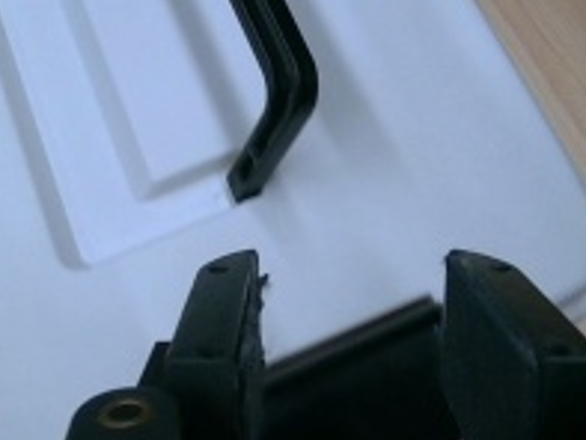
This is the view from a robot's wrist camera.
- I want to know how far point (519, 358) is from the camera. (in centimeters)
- Its depth is about 7.2 centimeters.
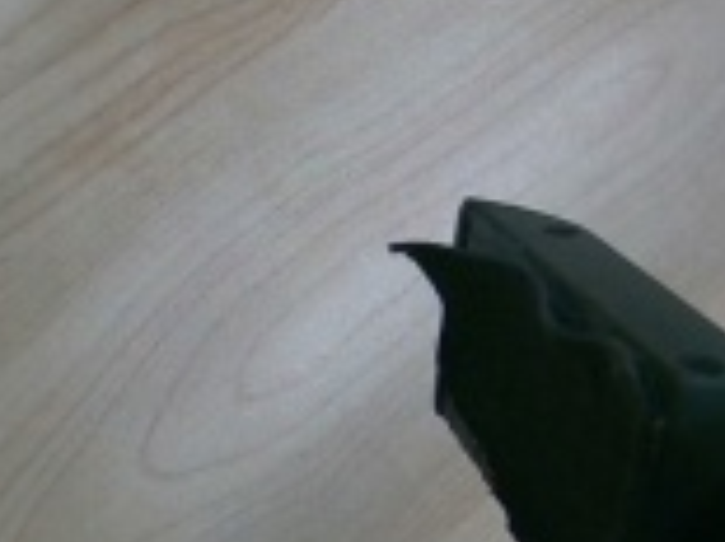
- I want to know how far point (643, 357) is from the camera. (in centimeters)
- Its depth is about 8.7 centimeters.
